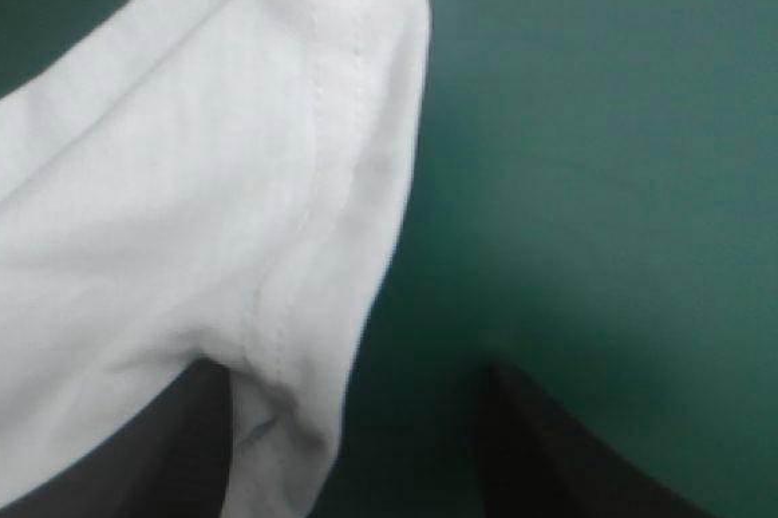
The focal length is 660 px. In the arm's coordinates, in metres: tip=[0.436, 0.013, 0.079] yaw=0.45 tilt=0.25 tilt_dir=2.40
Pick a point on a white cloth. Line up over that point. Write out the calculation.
White cloth: pixel (184, 194)
Spot straight below the gripper: (356, 408)
Gap right in the image ≈ -0.030 m
Gap up in the image ≈ 0.039 m
Image right, in the arm's axes = (cos(yaw), sin(yaw)) = (cos(0.45), sin(0.45)) = (0.900, 0.435)
Image up, in the arm's axes = (-sin(yaw), cos(yaw)) = (-0.435, 0.900)
Move = gap right * image right + gap up * image up = -0.030 * (0.900, 0.435) + 0.039 * (-0.435, 0.900) = (-0.044, 0.022) m
Goal = tip + move = (0.436, 0.013) + (-0.044, 0.022) = (0.392, 0.035) m
Length of the move = sqrt((-0.044)^2 + 0.022^2) = 0.049 m
Already lined up (within 0.02 m)? 0.049 >= 0.02, so no
